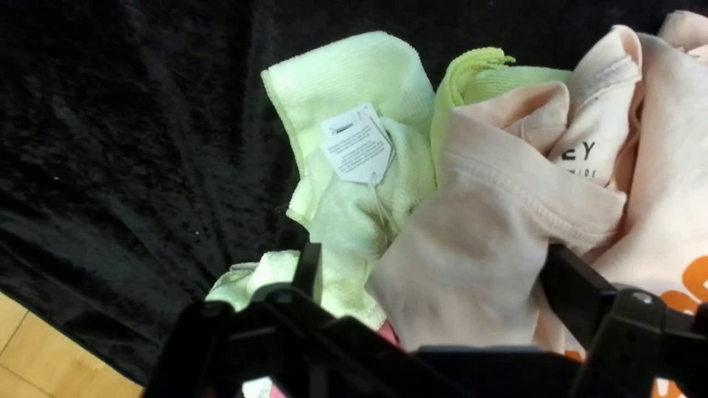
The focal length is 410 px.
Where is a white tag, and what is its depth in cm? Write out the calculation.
Position in the image: (359, 145)
Opposite edges: (341, 115), (376, 185)
Apparent size = √((376 - 341)² + (185 - 115)²) = 78 px
True size ≈ 4.8 cm
Distance from the camera = focal length × true size / apparent size = 410 × 4.8 / 78 = 25.2 cm
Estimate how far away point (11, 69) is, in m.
0.275
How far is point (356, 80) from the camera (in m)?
0.242
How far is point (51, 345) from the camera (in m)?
0.345
